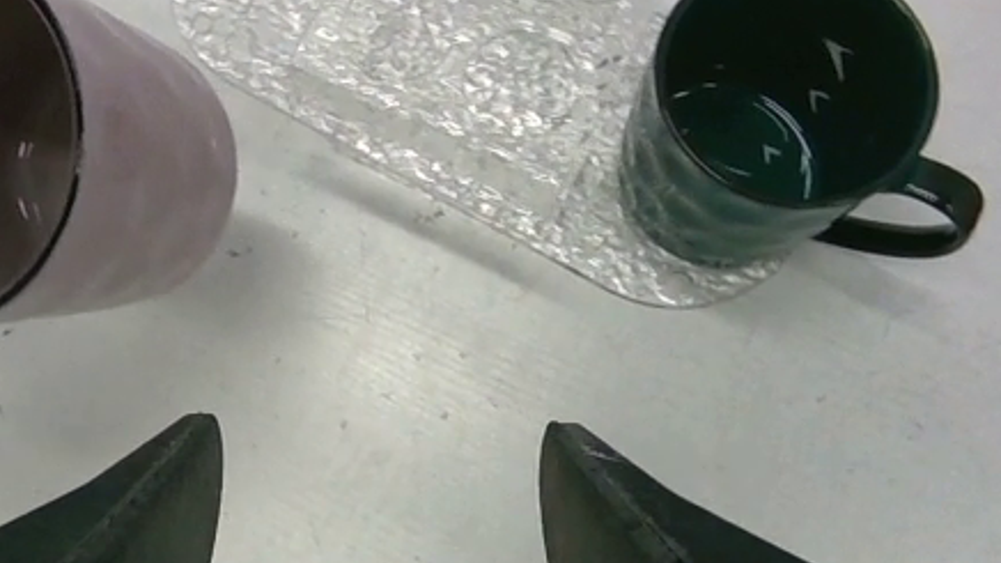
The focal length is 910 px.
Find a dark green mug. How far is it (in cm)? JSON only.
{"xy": [790, 95], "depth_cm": 34.7}
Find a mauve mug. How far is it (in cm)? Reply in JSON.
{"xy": [14, 79], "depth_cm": 26.4}
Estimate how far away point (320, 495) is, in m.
0.349
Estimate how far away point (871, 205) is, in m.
0.363
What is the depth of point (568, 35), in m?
0.294
